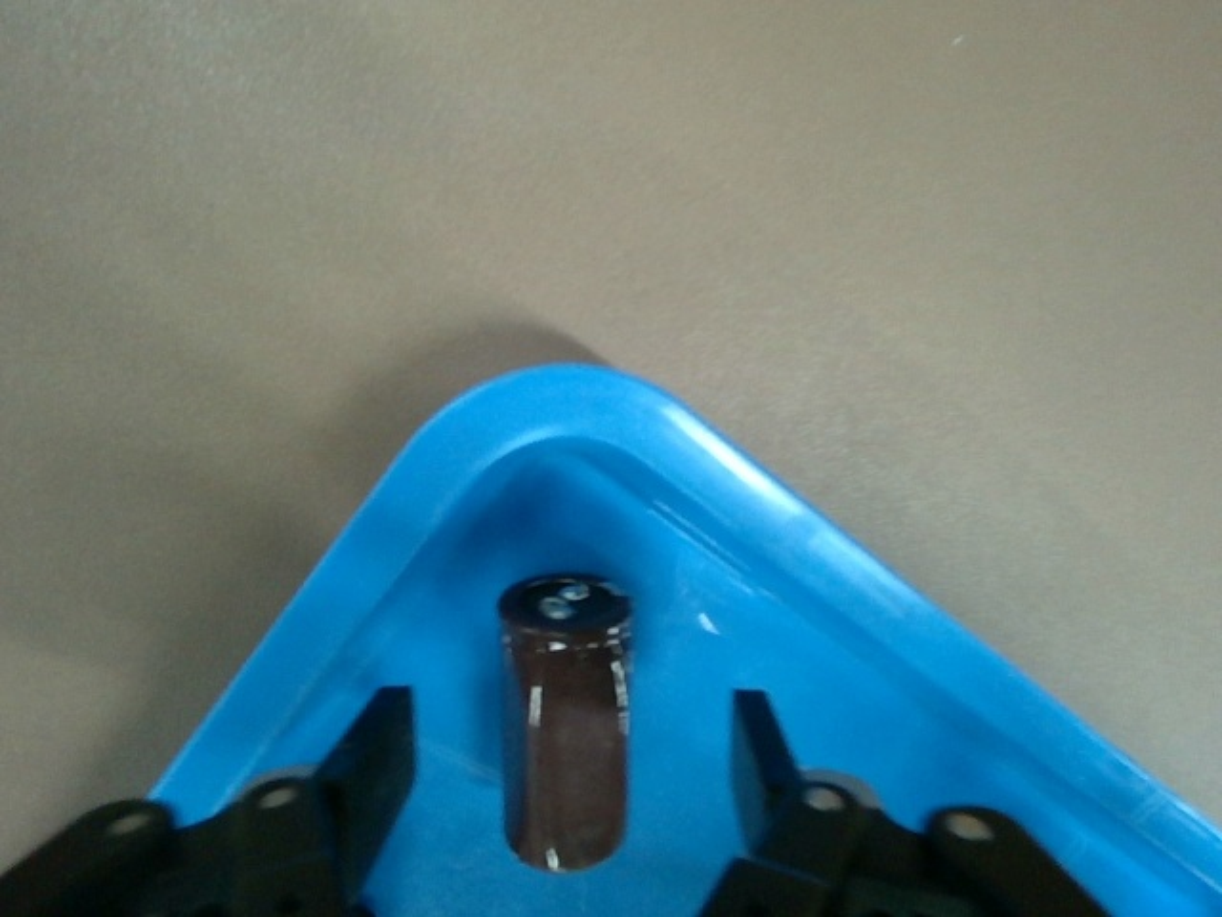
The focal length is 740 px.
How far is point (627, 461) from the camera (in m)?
0.14
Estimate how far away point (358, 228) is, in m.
0.15
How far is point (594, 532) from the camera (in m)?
0.17
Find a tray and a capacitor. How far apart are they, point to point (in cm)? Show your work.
Tray: pixel (802, 526), depth ≈ 14.6 cm
Capacitor: pixel (566, 725), depth ≈ 15.3 cm
Offset across the image ≈ 6.3 cm
Depth offset = 15.3 - 14.6 = 0.7 cm
Total distance = √(offset across the image² + depth offset²) = √(6.3² + 0.7²) = 6.3 cm
